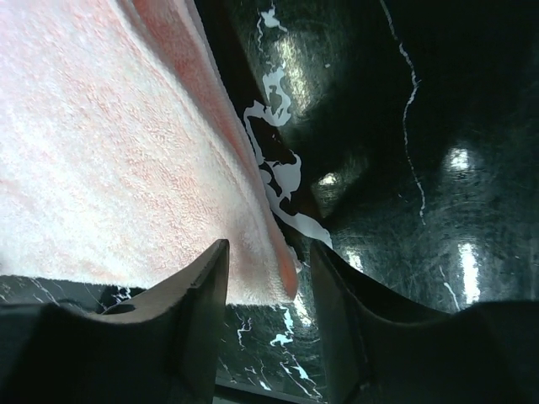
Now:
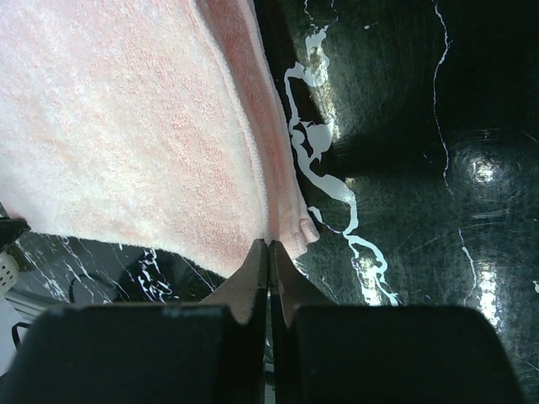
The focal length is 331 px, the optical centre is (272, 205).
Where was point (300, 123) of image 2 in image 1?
[265, 162]
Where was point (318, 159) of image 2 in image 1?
[288, 198]
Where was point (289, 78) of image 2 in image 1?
[248, 117]
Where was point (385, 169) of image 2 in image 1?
[359, 208]
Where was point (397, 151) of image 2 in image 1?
[371, 191]
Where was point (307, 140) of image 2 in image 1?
[275, 179]
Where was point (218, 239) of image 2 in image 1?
hidden
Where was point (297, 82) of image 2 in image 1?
[258, 122]
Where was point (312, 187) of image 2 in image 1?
[283, 225]
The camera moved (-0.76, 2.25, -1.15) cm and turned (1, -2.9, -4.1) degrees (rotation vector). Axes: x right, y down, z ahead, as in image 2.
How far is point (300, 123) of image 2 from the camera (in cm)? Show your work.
In image 1: (265, 162)
Lens distortion: small
Corrected for the turn = (265, 162) rotated by (-1, 2.9, 4.1) degrees = (285, 168)
Disparity in y = 168 - 123 = 45 px
Pixels from centre = 168 - 205 = -37 px
Depth = (focal length * move down - pixels from centre * move ahead) / disparity = (331 * 2.25 - (-37) * (-1.15)) / 45 = (744.75 - 42.55) / 45 = 702.2 / 45 = 15.6 cm
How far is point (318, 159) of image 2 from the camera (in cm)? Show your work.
In image 1: (288, 198)
Lens distortion: small
Corrected for the turn = (288, 198) rotated by (-1, 2.9, 4.1) degrees = (305, 206)
Disparity in y = 206 - 159 = 47 px
Pixels from centre = 206 - 205 = 1 px
Depth = (focal length * move down - pixels from centre * move ahead) / disparity = (331 * 2.25 - 1 * (-1.15)) / 47 = (744.75 - (-1.15)) / 47 = 745.9 / 47 = 15.9 cm
